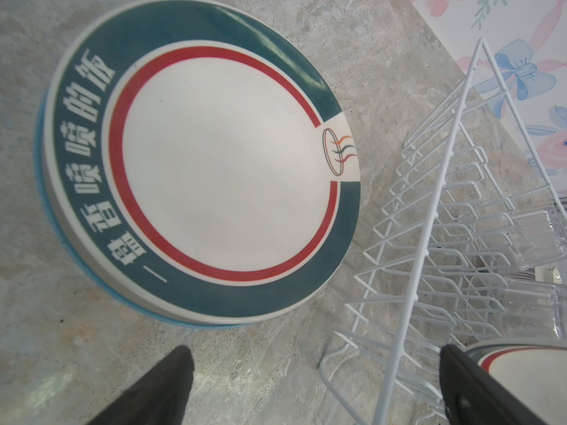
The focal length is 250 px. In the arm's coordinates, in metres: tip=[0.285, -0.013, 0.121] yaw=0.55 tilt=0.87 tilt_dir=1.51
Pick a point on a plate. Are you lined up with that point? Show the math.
Plate: at (199, 174)
Going straight down, the gripper lands at: (247, 327)
Gap right in the image: about -0.028 m
Gap up in the image: about 0.094 m
Image right, in the arm's axes = (cos(yaw), sin(yaw)) = (cos(0.55), sin(0.55)) = (0.853, 0.523)
Image up, in the arm's axes = (-sin(yaw), cos(yaw)) = (-0.523, 0.853)
Move = gap right * image right + gap up * image up = -0.028 * (0.853, 0.523) + 0.094 * (-0.523, 0.853) = (-0.073, 0.066) m
New position = tip + move = (0.285, -0.013) + (-0.073, 0.066) = (0.212, 0.053) m
Distance to move = sqrt((-0.073)^2 + 0.066^2) = 0.098 m
Lined up (within 0.02 m)? 0.098 >= 0.02, so no
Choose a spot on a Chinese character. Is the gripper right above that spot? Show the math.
Chinese character: at (91, 68)
Going straight down, the gripper lands at: (247, 327)
Gap right in the image: about -0.087 m
Gap up in the image: about 0.125 m
Image right, in the arm's axes = (cos(yaw), sin(yaw)) = (cos(0.55), sin(0.55)) = (0.853, 0.523)
Image up, in the arm's axes = (-sin(yaw), cos(yaw)) = (-0.523, 0.853)
Move = gap right * image right + gap up * image up = -0.087 * (0.853, 0.523) + 0.125 * (-0.523, 0.853) = (-0.140, 0.061) m
New position = tip + move = (0.285, -0.013) + (-0.140, 0.061) = (0.145, 0.048) m
Distance to move = sqrt((-0.140)^2 + 0.061^2) = 0.153 m
Lined up (within 0.02 m)? 0.153 >= 0.02, so no
